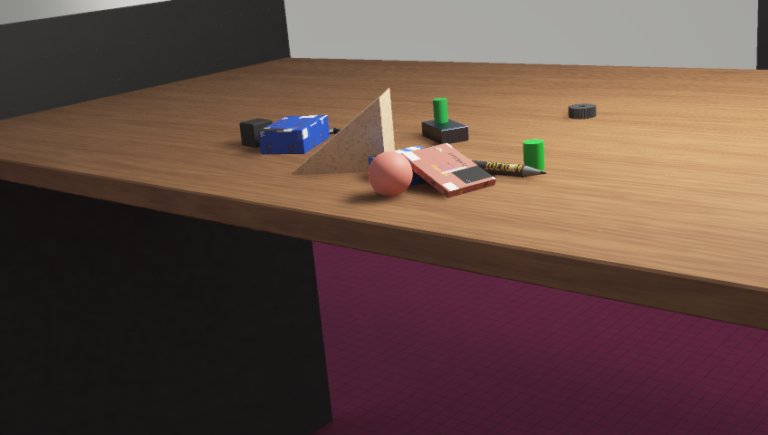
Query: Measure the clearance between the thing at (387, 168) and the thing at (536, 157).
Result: 0.123m
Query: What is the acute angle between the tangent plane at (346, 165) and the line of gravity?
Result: 0°
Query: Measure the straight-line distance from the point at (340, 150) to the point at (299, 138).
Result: 0.123m
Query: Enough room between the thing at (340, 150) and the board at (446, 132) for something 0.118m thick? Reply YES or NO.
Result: NO
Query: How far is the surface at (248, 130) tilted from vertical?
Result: 0°
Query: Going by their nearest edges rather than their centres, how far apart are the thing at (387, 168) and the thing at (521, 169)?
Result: 0.074m
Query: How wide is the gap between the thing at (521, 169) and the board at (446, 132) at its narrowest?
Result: 0.129m
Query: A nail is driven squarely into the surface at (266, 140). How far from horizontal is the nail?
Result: 0°
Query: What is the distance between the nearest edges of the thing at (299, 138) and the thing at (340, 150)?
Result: 0.040m
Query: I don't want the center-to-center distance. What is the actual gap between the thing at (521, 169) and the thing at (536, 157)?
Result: 0.015m
